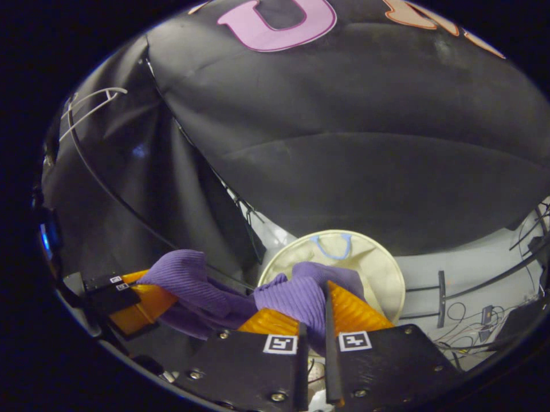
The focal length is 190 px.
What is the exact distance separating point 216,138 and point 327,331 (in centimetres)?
55.8

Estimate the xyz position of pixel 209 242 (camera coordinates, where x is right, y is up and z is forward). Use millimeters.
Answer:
(-241, -148, 628)

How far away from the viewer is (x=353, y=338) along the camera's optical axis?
2.18 inches

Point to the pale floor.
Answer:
[474, 269]

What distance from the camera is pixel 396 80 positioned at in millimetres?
224

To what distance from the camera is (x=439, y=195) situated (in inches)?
14.52

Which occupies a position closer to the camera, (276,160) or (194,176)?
(276,160)

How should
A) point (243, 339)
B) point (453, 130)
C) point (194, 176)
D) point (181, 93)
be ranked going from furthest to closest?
point (194, 176) > point (181, 93) > point (453, 130) > point (243, 339)

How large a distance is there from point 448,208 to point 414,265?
42.8 centimetres

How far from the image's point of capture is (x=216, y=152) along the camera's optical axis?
0.53 meters

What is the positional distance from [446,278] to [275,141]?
96.5 cm

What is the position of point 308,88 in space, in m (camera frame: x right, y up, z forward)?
(0.058, 0.293, 0.323)

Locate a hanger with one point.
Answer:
[116, 90]

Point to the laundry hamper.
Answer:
(377, 269)

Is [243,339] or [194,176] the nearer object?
[243,339]

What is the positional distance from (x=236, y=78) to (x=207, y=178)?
38.7cm

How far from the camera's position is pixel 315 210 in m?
0.59

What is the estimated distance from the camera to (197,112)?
0.45 meters

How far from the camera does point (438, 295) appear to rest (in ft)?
1.56

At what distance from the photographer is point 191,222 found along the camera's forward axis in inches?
22.77
